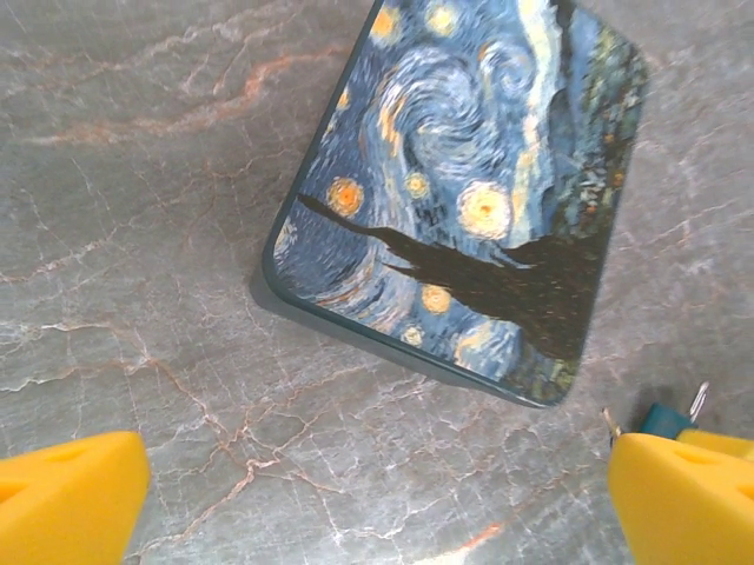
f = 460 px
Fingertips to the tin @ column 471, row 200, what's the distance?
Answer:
That's about 10.9 centimetres.
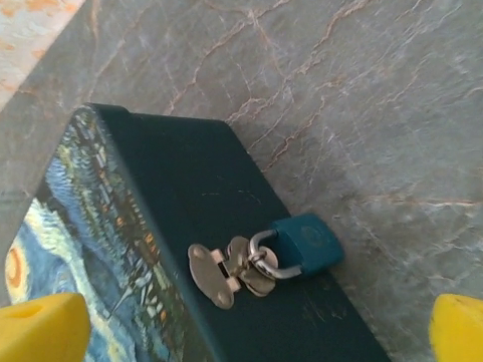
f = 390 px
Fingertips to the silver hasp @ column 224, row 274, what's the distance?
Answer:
That's about 3.9 centimetres.
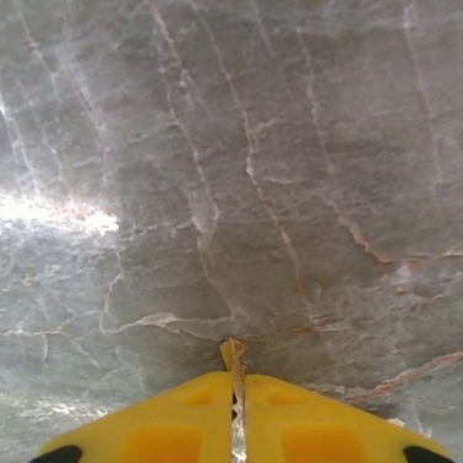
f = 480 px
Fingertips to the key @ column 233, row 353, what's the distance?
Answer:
That's about 1.0 centimetres.
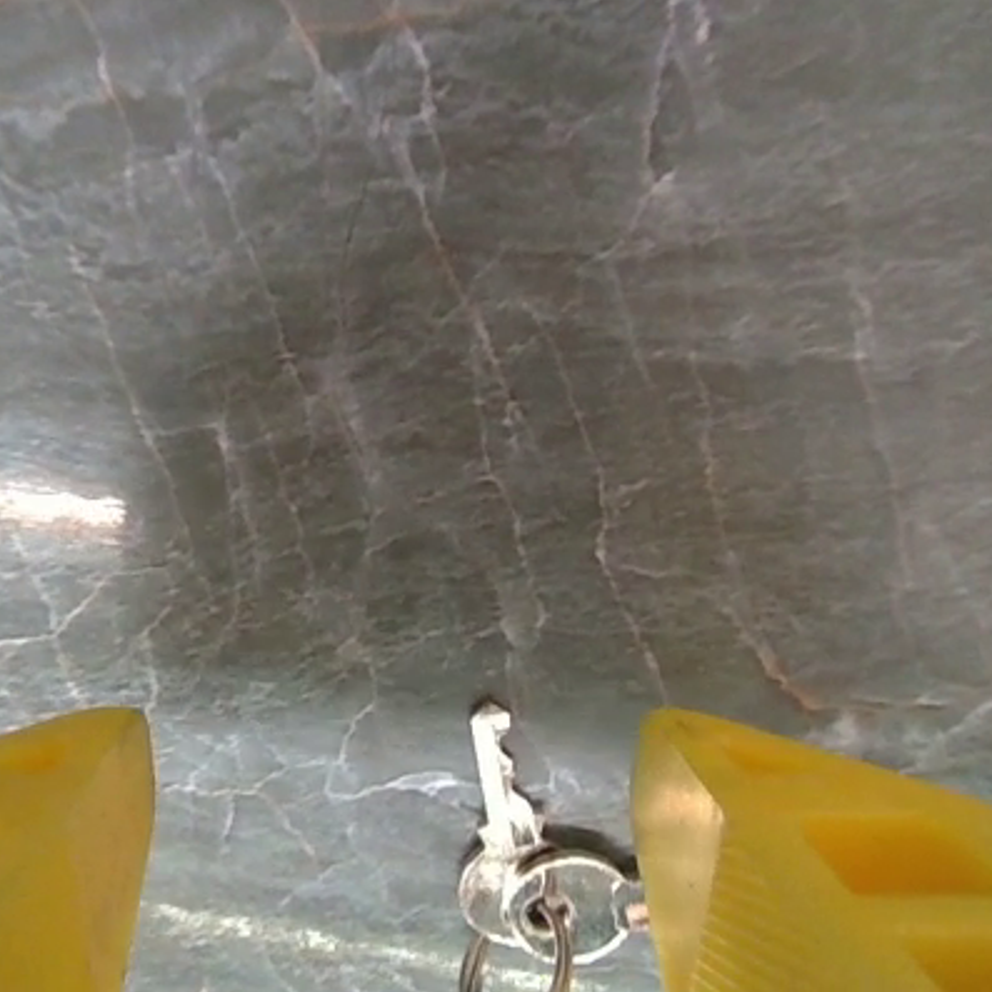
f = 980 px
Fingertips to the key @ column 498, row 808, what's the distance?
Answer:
That's about 2.1 centimetres.
